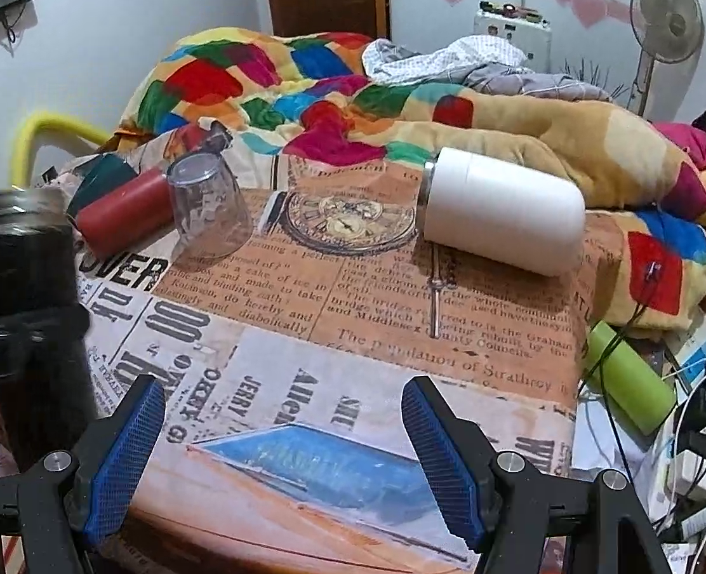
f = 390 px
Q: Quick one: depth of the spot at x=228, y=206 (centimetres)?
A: ~33.0 centimetres
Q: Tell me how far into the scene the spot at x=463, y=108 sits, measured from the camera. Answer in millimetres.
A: ~688 millimetres
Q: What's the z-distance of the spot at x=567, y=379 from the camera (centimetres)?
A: ~26.1 centimetres
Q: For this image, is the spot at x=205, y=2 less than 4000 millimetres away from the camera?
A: yes
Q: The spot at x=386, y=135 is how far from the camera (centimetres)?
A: ~67.7 centimetres
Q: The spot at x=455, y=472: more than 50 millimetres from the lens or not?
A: yes
